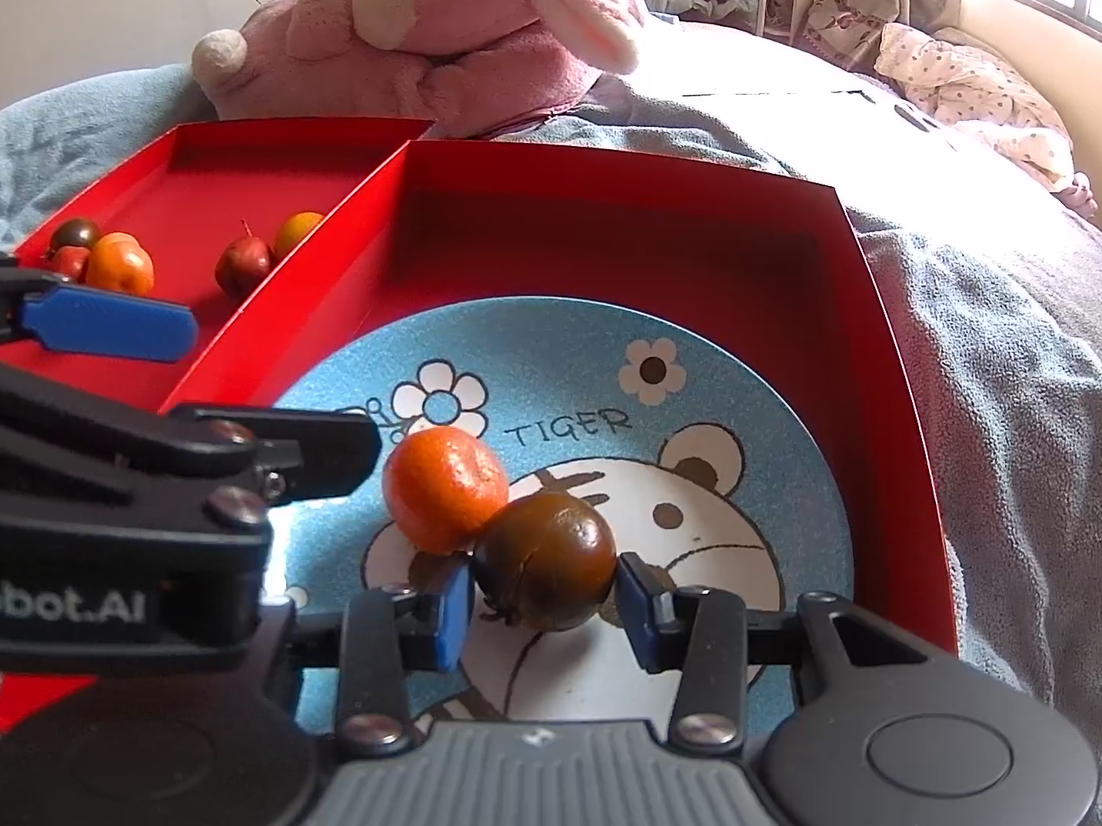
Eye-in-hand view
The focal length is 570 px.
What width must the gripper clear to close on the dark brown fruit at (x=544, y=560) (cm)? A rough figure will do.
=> 3
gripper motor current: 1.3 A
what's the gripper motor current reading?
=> 1.3 A
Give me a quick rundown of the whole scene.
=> A black gripper with blue fingertip pads is holding a dark brown round fruit over a blue cartoon plate, with an orange fruit beside it. The plate sits in a red open box, and a red section to the left has more small fruits in it. A pink plush toy and rumpled fabric are in the background.
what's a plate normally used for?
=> Serving or holding food
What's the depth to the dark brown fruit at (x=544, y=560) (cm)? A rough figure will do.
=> 13
